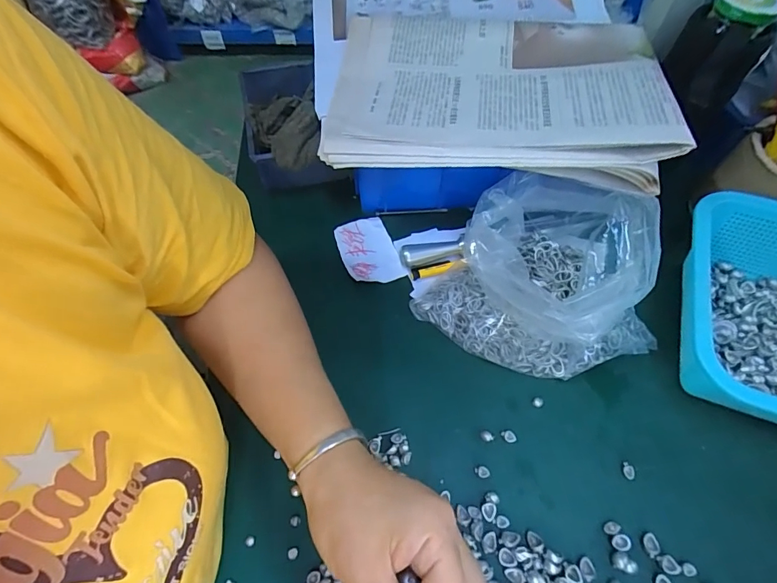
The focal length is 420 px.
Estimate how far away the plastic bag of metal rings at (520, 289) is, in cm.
34.5
